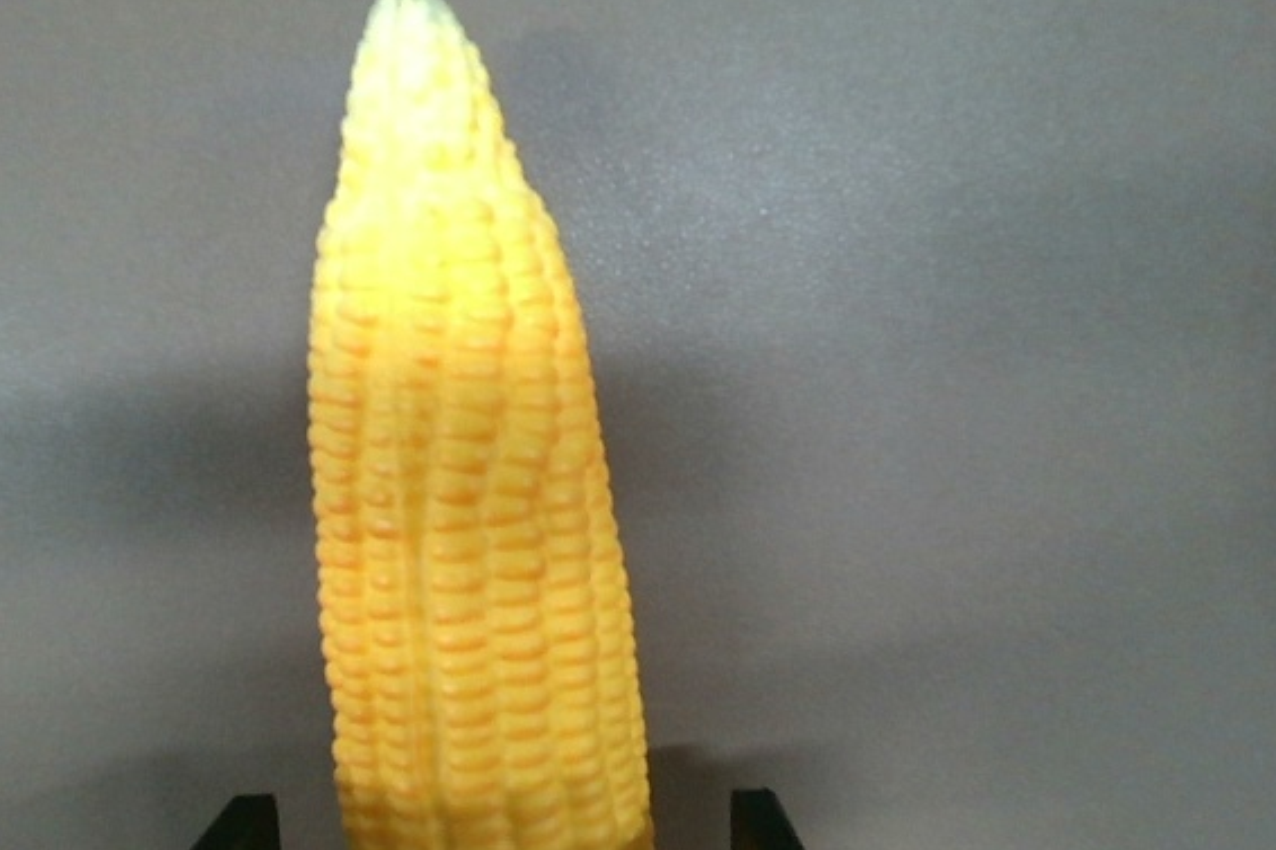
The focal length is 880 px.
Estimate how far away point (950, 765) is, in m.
0.165
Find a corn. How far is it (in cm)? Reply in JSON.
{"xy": [492, 776], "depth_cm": 12.6}
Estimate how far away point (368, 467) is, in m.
0.123
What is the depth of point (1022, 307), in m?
0.149
